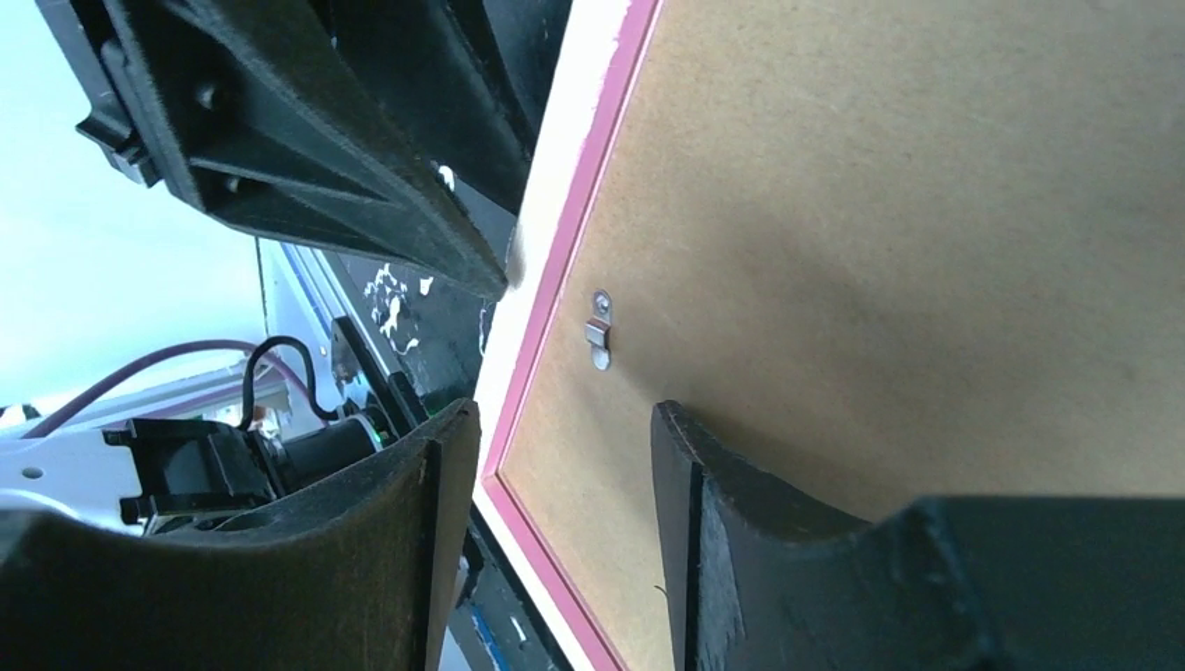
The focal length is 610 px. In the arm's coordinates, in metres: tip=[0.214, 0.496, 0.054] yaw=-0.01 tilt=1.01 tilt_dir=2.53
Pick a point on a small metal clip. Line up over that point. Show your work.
Small metal clip: at (598, 325)
Going straight down, the gripper lands at: (635, 387)
Error right in the image: about -0.015 m
Error up in the image: about 0.014 m
Image right, in the arm's axes = (cos(yaw), sin(yaw)) = (cos(-0.01), sin(-0.01)) = (1.000, -0.010)
Image up, in the arm's axes = (-sin(yaw), cos(yaw)) = (0.010, 1.000)
Move = error right * image right + error up * image up = -0.015 * (1.000, -0.010) + 0.014 * (0.010, 1.000) = (-0.015, 0.014) m
Goal = tip + move = (0.214, 0.496) + (-0.015, 0.014) = (0.199, 0.510) m
Length of the move = sqrt((-0.015)^2 + 0.014^2) = 0.021 m
Lined up to begin with (within 0.02 m)? 0.021 >= 0.02, so no
